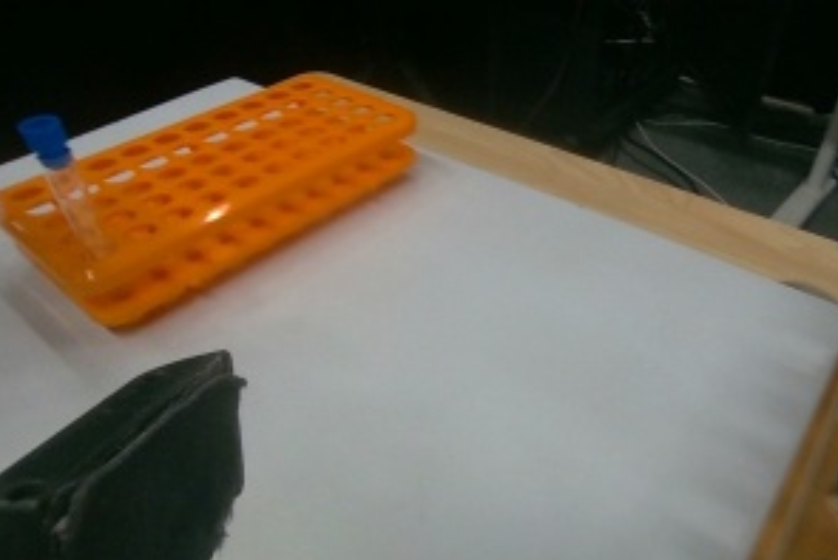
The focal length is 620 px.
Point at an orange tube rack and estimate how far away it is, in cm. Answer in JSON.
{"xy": [222, 183], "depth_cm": 36.4}
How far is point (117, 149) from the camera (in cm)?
39.6
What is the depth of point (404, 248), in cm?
39.4
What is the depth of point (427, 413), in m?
0.297
